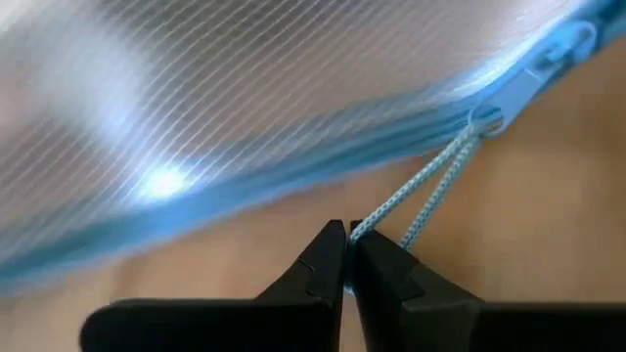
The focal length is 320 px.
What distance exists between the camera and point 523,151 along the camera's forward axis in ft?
0.35

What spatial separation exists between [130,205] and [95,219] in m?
0.02

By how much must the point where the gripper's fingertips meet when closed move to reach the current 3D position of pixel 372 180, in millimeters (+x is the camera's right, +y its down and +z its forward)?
(11, -18, 5)

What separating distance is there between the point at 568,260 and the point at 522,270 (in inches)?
0.55

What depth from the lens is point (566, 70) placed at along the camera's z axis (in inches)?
4.26

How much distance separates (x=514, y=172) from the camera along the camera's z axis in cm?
10.6

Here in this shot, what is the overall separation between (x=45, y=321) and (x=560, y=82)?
0.684ft

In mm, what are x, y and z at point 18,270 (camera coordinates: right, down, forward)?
(-119, 37, 126)

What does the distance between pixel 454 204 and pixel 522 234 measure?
0.073ft

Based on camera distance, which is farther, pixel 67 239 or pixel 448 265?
pixel 67 239

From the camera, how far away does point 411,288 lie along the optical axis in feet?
0.20

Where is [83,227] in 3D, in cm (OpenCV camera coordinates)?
(-9.5, 2.0, 12.8)

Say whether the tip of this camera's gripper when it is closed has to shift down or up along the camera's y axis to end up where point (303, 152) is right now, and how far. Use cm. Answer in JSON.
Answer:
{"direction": "up", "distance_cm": 2.9}

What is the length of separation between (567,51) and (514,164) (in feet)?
0.14

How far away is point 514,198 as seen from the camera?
10.4 centimetres

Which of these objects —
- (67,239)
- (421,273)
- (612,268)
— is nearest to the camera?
(421,273)

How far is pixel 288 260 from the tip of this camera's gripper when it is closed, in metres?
0.02

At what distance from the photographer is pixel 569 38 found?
10.5 cm

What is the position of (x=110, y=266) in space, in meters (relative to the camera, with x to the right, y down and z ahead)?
(-0.081, 0.034, 0.123)

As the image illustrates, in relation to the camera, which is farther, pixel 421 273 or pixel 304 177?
pixel 304 177

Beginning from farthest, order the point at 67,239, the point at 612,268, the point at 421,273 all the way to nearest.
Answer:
the point at 67,239, the point at 612,268, the point at 421,273

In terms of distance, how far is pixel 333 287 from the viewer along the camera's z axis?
0.06m

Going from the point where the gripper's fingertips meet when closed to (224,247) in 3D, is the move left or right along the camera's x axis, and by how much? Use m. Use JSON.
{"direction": "left", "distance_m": 0.044}

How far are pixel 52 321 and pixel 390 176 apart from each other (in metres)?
0.14

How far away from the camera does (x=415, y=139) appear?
113mm

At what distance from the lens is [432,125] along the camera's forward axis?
0.370 ft
